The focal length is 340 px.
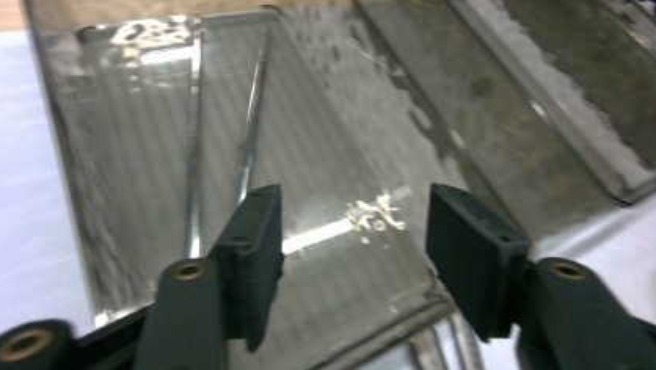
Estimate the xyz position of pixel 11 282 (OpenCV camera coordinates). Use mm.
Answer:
(-146, 45, 156)

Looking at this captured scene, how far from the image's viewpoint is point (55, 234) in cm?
17.0

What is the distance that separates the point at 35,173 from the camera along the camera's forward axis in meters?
0.182

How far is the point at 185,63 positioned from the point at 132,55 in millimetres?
35

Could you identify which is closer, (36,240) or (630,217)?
(36,240)

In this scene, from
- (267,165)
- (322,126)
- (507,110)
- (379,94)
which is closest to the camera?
(267,165)

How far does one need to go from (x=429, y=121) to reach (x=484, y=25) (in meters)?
0.165

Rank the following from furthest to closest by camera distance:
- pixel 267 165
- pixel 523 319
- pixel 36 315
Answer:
pixel 267 165, pixel 36 315, pixel 523 319

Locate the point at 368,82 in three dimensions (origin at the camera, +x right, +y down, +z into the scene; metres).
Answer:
(0.032, -0.082, 0.272)

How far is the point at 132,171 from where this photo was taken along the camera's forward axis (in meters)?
0.192

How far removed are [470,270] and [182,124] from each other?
19.3cm

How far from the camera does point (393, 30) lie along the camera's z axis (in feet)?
1.017

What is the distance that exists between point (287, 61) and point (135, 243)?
0.167 meters

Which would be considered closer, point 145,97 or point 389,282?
point 389,282

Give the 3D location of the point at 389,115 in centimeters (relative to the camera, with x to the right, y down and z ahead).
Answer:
(4.7, -5.3, 26.1)

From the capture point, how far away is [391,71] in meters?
0.284

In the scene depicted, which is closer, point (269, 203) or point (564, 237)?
point (269, 203)

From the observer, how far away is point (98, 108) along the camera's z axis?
206 millimetres

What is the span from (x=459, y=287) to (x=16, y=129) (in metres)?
0.241

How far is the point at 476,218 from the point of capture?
3.15 inches

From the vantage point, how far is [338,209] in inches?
8.31

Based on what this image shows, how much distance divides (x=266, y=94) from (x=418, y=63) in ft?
0.461

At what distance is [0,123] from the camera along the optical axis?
190 mm
